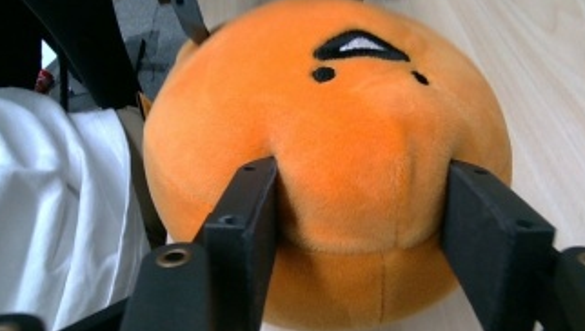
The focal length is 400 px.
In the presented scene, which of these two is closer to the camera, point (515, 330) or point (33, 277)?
point (515, 330)

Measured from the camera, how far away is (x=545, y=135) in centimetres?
19.1

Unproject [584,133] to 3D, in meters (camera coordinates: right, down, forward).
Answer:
(0.147, -0.016, 0.187)

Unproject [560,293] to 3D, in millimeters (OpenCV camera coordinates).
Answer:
(44, 21, 61)

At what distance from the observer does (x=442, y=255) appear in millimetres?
95

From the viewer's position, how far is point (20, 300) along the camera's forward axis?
253 millimetres

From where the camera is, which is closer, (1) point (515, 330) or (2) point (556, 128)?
(1) point (515, 330)

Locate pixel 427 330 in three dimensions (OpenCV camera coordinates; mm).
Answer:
(55, 66, 156)

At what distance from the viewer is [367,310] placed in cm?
9.3

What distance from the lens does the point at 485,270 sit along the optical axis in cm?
7.4

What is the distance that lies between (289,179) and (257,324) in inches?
1.24

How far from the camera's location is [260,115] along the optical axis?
99 millimetres

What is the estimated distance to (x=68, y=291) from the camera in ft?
0.86

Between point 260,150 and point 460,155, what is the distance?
0.165ft

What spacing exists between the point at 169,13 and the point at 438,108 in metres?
1.64

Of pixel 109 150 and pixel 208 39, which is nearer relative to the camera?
pixel 208 39

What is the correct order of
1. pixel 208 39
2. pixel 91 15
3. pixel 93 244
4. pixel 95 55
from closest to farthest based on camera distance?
pixel 208 39
pixel 93 244
pixel 91 15
pixel 95 55

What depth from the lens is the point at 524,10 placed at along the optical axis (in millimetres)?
244

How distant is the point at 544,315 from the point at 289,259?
5.2 centimetres

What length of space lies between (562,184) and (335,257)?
146 millimetres

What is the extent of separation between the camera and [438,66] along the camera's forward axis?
11.5 cm

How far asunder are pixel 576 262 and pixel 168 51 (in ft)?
4.90

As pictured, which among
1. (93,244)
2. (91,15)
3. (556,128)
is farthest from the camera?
(91,15)
